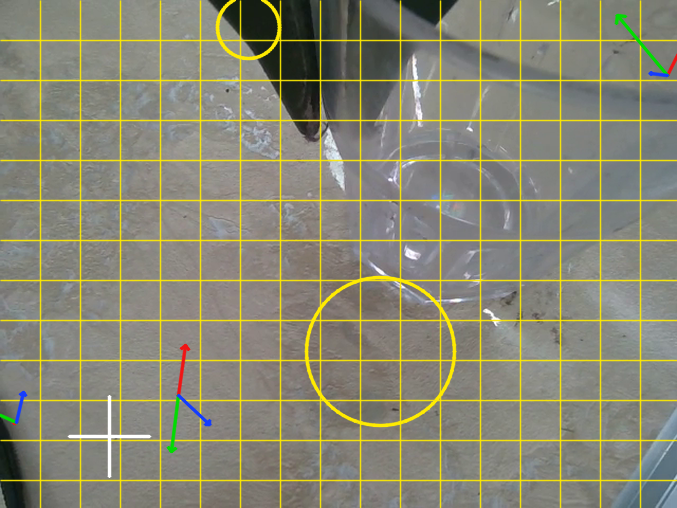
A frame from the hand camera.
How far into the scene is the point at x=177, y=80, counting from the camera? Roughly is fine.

16 cm.

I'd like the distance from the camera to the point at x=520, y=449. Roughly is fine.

12 cm.

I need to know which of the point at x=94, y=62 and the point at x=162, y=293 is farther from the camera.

The point at x=94, y=62.

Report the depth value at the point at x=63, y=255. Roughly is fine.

14 cm.

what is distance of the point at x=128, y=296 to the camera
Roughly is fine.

14 cm.

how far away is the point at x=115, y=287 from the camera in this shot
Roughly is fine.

14 cm.

